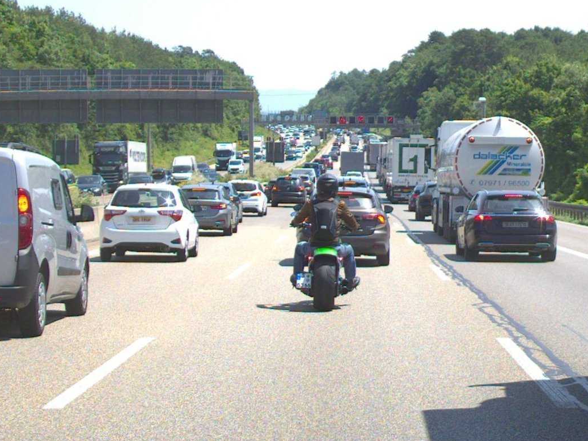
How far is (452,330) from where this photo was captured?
20.1m

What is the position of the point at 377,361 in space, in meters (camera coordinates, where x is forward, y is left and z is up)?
(16.66, -0.72, -1.20)

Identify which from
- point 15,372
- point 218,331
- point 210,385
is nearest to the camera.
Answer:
point 210,385

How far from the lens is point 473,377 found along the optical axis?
50.2ft

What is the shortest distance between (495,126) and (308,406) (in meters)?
38.1

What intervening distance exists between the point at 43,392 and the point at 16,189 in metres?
4.55

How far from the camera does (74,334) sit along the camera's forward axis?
1938cm

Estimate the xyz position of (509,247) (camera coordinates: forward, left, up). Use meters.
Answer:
(39.75, -4.42, -0.55)

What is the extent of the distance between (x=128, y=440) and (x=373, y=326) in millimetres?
9191

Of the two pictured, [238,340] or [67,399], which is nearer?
[67,399]

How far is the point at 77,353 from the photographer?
17.4m

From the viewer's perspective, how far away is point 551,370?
51.8 feet

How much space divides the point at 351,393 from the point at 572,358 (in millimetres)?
3474

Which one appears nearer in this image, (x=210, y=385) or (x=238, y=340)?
(x=210, y=385)

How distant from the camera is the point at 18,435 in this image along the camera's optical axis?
11.8 metres

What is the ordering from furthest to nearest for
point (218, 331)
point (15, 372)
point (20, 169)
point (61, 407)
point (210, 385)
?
1. point (218, 331)
2. point (20, 169)
3. point (15, 372)
4. point (210, 385)
5. point (61, 407)

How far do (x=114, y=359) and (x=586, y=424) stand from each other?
17.9ft

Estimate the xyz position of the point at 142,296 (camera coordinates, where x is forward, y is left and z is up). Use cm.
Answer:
(2549, 197, -99)

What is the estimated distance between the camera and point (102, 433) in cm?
1182

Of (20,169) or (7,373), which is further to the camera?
(20,169)

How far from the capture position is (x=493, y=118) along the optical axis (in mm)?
50603

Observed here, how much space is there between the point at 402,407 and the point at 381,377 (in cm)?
204

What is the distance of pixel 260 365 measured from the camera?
1624 centimetres
